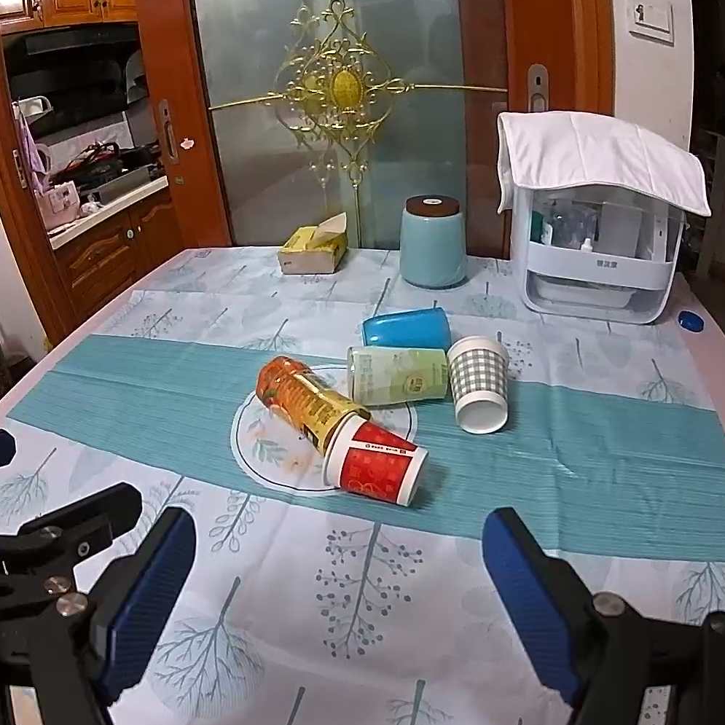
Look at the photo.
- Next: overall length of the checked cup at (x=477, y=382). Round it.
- 10 cm
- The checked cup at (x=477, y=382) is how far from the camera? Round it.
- 43 cm
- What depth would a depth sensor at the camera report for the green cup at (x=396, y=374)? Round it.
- 47 cm
